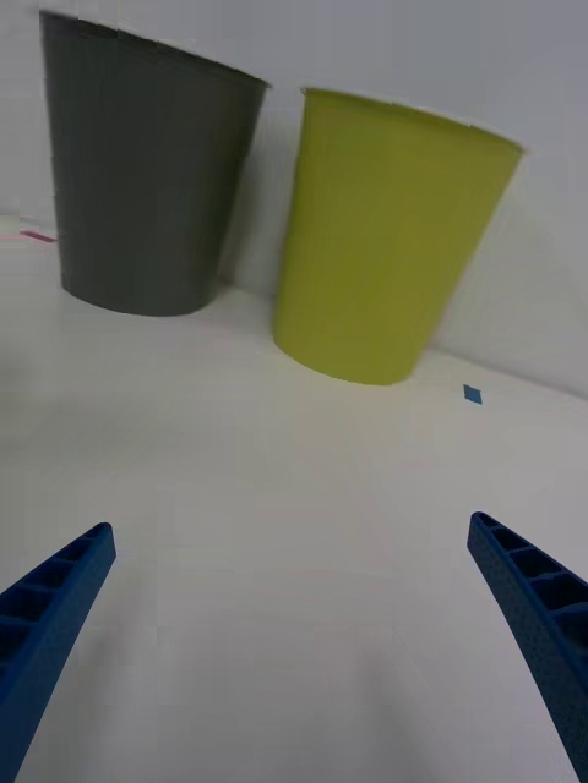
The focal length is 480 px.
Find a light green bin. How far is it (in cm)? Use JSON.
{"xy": [380, 231], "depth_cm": 38.8}
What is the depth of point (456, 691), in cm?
21.1
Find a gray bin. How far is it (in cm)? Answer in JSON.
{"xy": [148, 184], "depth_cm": 41.0}
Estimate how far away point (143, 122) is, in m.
0.382
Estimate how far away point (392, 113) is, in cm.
34.1
